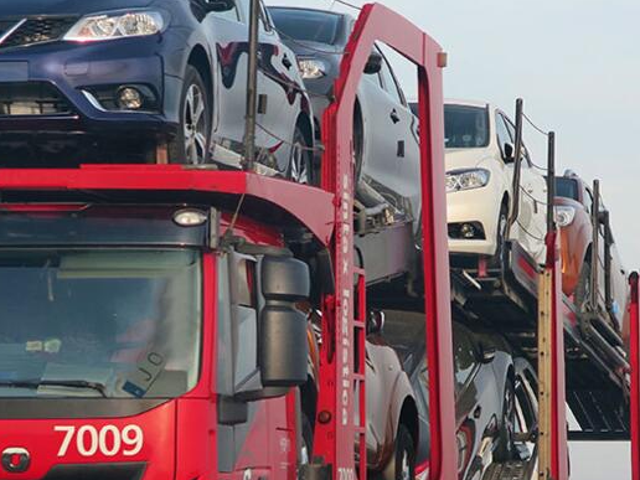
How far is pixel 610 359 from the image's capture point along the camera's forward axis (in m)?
22.0

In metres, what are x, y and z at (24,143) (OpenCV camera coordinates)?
(-1.50, -0.49, 12.16)

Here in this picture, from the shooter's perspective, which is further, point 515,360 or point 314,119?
point 515,360

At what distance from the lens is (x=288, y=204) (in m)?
12.6

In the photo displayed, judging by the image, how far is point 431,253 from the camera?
1553 cm

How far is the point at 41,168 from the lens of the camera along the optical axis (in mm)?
12194

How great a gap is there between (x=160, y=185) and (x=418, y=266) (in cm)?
416

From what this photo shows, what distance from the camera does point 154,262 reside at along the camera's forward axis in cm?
1164

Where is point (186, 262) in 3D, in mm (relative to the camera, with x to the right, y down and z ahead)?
(-647, 108, 11652)

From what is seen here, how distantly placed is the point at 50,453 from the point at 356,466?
2794 mm

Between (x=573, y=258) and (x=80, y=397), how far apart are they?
8.96 m

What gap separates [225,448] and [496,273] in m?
5.97

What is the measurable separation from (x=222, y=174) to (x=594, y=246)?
937cm

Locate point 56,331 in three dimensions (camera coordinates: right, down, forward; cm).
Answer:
(-127, 44, 1151)

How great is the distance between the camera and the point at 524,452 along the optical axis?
1843 centimetres

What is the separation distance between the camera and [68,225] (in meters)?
11.7

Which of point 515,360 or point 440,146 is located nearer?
point 440,146

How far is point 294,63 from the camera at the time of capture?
1402cm

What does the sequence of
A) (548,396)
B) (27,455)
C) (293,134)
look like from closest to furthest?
(27,455) → (293,134) → (548,396)

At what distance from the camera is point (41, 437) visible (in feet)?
36.9

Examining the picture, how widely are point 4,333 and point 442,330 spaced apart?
15.3 ft

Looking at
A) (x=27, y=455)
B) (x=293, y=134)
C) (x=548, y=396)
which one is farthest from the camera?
(x=548, y=396)

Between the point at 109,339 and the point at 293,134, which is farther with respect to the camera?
the point at 293,134
